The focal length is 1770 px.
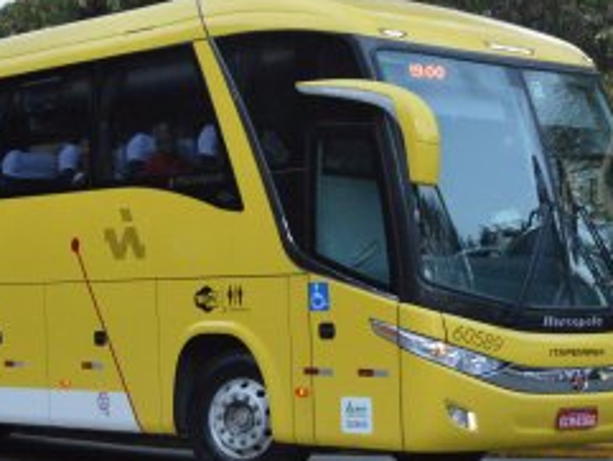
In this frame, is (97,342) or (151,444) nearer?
(97,342)

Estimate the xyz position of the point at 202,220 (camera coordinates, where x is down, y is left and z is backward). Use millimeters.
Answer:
(-77, 793, -13457)

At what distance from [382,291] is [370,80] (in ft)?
4.81

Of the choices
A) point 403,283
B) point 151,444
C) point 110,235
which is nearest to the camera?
point 403,283

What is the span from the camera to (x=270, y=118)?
12.9 metres

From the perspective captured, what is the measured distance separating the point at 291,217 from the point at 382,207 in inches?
33.4

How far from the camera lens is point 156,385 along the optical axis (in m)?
14.0

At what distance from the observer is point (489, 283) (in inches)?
477

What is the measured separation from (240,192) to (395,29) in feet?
5.44

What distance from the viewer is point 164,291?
45.3ft

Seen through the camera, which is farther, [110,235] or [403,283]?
[110,235]

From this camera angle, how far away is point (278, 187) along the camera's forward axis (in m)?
12.8

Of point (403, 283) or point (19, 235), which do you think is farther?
point (19, 235)

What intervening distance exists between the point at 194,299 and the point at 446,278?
93.1 inches

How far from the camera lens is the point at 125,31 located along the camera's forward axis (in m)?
14.4

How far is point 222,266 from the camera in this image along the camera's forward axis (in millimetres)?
13267

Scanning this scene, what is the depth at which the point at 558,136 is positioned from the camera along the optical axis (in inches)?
509

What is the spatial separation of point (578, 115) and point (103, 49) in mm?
3971

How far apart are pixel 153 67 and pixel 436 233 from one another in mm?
3115

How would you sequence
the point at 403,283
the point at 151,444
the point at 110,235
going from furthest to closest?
the point at 151,444 → the point at 110,235 → the point at 403,283

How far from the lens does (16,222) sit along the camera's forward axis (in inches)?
606

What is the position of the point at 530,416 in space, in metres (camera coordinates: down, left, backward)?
(1.28, -1.54, -12.12)

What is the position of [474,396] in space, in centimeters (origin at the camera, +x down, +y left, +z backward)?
(112, -114, -1192)
